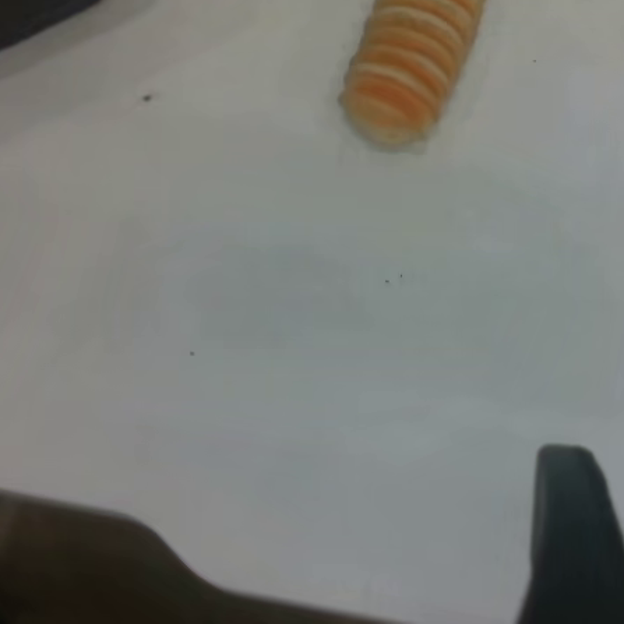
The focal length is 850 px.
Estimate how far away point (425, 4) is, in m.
0.509
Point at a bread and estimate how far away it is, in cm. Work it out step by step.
Position in the image: (422, 24)
Edges: (367, 25), (463, 63)
Span in pixels = √((463 − 367)² + (63 − 25)²) = 103 px
Actual span ≈ 6.1 cm
Depth = focal length × actual span ÷ span in pixels = 850 × 6.1 ÷ 103 = 50.3 cm
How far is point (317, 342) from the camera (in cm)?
45.6
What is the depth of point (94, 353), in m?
0.450
